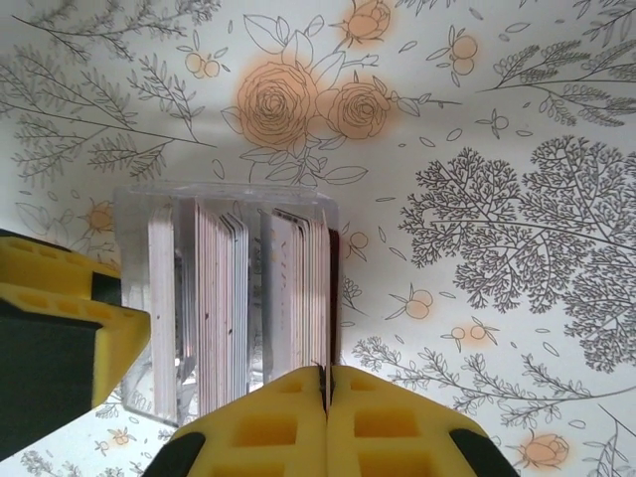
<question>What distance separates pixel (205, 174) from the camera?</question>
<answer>Close to 20.2 cm.</answer>
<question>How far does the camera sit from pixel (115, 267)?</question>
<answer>It's about 22.1 cm away.</answer>
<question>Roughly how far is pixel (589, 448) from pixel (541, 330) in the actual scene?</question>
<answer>My estimate is 6.2 cm.</answer>
